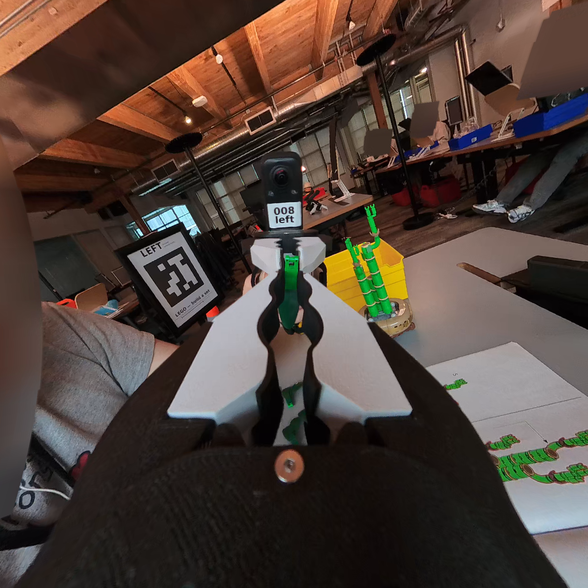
The partly built bamboo model at pixel x=374, y=286 and the spot at x=163, y=277 differ in depth, and the closer of them is the partly built bamboo model at pixel x=374, y=286.
Measured from the camera, the spot at x=155, y=84 is 13.4 ft away.
The spot at x=274, y=284 sits 0.4 ft from the camera.
The spot at x=73, y=42 lies at roughly 7.1 ft from the camera.
